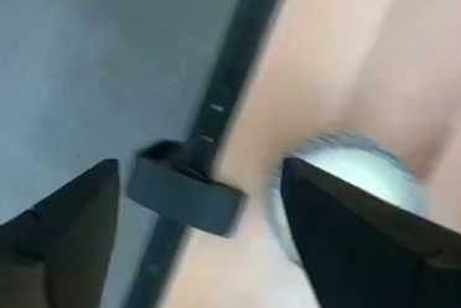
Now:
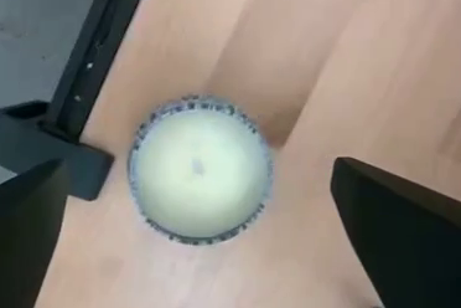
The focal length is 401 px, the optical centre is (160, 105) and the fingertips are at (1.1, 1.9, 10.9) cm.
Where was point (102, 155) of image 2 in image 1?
[235, 193]
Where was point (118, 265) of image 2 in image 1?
[255, 300]
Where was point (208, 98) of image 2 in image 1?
[344, 138]
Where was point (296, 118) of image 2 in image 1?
[438, 154]
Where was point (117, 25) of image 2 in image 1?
[238, 67]
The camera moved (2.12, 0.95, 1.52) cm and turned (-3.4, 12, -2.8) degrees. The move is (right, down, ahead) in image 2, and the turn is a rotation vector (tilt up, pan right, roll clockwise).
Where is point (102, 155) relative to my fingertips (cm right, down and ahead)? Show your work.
Match in image 1: (235, 193)
Lens distortion: small
Corrected for the turn = (235, 193) rotated by (3.4, -12, 2.8) degrees = (146, 169)
Disparity in x = 146 − 102 = 44 px
Pixels from centre = 146 − 160 = -14 px
Depth = (focal length × move right − pixels from centre × move ahead) ÷ disparity = (401 × 2.12 − (-14) × 1.52) ÷ 44 = (850.12 − (-21.28)) ÷ 44 = 871.4 ÷ 44 = 19.8 cm
Right of the camera = (x − centre x) × depth ÷ focal length = (102 − 160) × 19.8 ÷ 401 = -2.9 cm
Down from the camera = (y − centre y) × depth ÷ focal length = (155 − 105) × 19.8 ÷ 401 = 2.5 cm
Offset = (right, down, depth) − fingertips = (-2.9, 2.5, 19.8) − (1.1, 1.9, 10.9) = (-4.0, 0.6, 8.9) cm
Between the fingers? no
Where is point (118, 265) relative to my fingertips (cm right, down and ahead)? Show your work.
Match in image 1: (255, 300)
Lens distortion: small
Corrected for the turn = (255, 300) rotated by (3.4, -12, 2.8) degrees = (159, 269)
Disparity in x = 159 − 118 = 41 px
Pixels from centre = 159 − 160 = -1 px
Depth = (focal length × move right − pixels from centre × move ahead) ÷ disparity = (401 × 2.12 − (-1) × 1.52) ÷ 41 = (850.12 − (-1.52)) ÷ 41 = 851.64 ÷ 41 = 20.8 cm
Right of the camera = (x − centre x) × depth ÷ focal length = (118 − 160) × 20.8 ÷ 401 = -2.2 cm
Down from the camera = (y − centre y) × depth ÷ focal length = (265 − 105) × 20.8 ÷ 401 = 8.3 cm
Offset = (right, down, depth) − fingertips = (-2.2, 8.3, 20.8) − (1.1, 1.9, 10.9) = (-3.3, 6.4, 9.9) cm
Between the fingers? no
